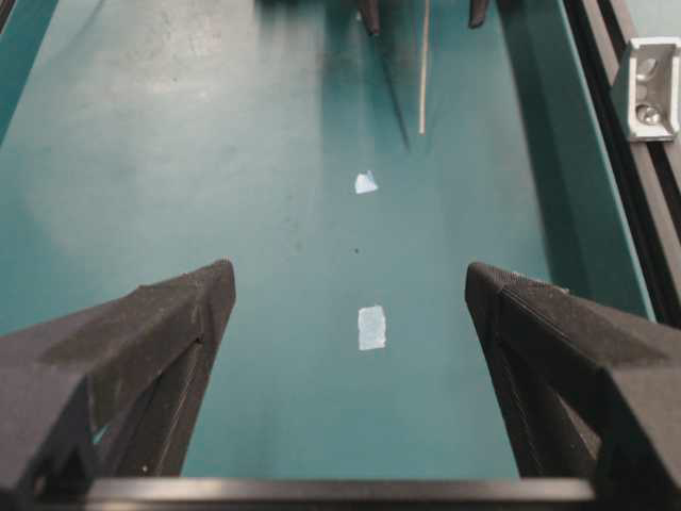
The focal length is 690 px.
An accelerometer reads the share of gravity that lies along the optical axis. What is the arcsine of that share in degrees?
about 55°
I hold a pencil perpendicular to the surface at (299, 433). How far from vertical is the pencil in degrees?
about 0°
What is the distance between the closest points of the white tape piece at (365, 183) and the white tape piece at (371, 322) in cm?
about 6 cm
